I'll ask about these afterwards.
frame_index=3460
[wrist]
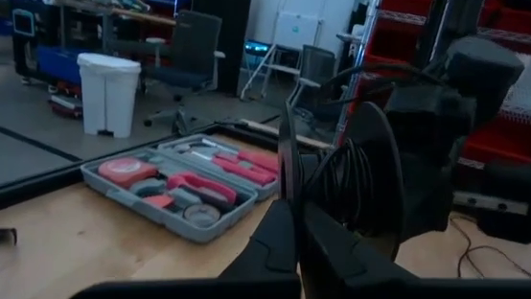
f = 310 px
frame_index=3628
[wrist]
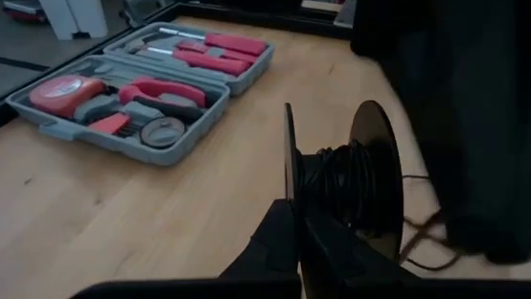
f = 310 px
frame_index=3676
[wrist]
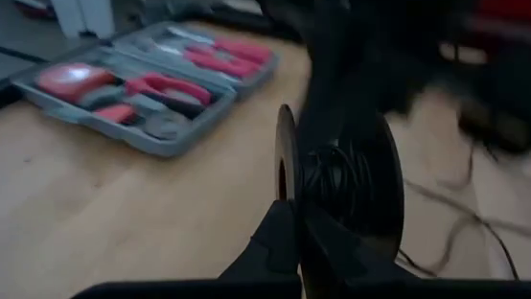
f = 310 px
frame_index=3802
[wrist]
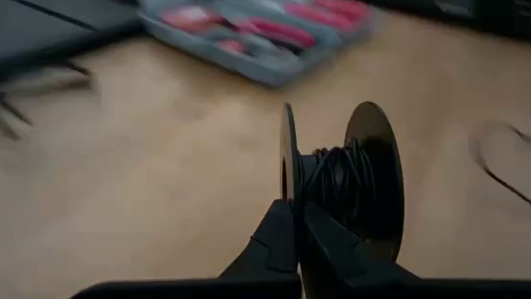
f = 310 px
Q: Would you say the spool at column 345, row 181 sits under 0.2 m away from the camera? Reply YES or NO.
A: YES
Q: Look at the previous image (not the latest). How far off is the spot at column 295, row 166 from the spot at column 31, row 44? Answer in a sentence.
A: Taking depth into account, the spot at column 31, row 44 and the spot at column 295, row 166 are 2.7 m apart.
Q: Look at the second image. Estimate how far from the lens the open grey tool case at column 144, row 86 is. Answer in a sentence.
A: The depth of the open grey tool case at column 144, row 86 is 0.3 m.
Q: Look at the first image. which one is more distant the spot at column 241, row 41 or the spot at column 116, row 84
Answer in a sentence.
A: Comparing the spot at column 241, row 41 with the spot at column 116, row 84, the object at greater depth is the spot at column 241, row 41.
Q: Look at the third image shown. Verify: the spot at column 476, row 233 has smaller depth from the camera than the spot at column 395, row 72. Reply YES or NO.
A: NO
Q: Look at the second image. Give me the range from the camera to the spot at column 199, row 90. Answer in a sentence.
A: Seen from the camera, the spot at column 199, row 90 lies at a depth of 0.3 m.
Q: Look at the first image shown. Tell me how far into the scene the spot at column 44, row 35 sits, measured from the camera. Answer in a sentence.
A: The spot at column 44, row 35 sits 3.2 m from the camera.
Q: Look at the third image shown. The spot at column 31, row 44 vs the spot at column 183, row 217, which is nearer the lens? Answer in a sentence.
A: Of the spot at column 31, row 44 and the spot at column 183, row 217, the one in front from the camera's view is the spot at column 183, row 217.
